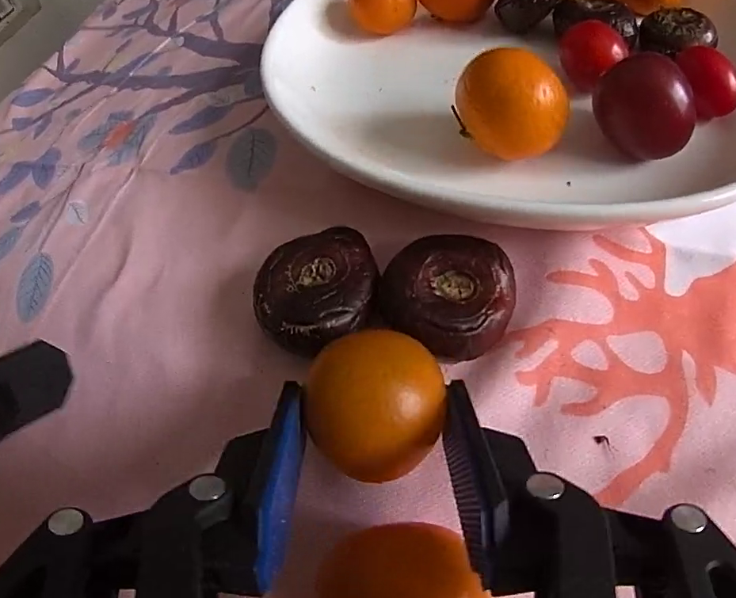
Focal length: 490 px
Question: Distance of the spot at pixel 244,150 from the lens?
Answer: 0.216 meters

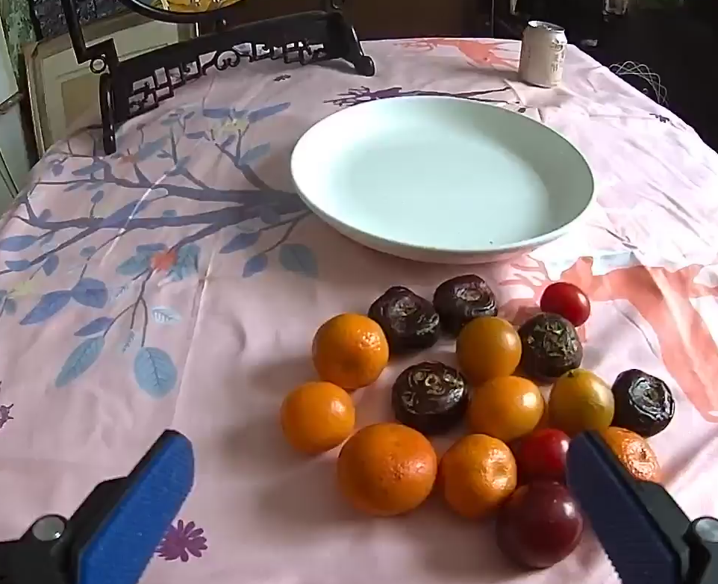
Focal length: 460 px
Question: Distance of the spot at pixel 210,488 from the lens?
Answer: 0.210 meters

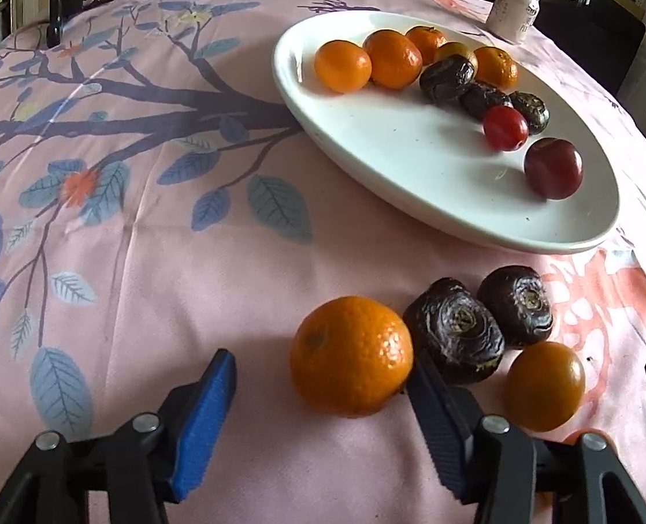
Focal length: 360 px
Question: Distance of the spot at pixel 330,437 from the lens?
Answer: 0.116 meters

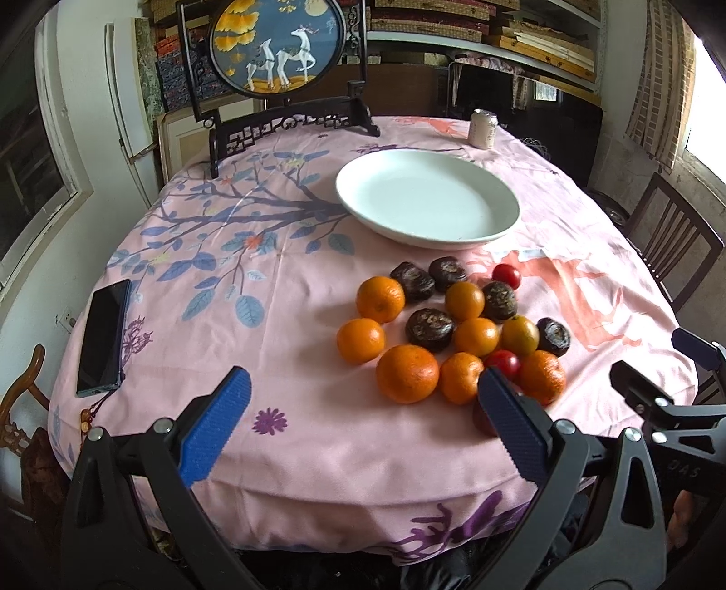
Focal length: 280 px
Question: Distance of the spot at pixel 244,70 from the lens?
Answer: 0.398 meters

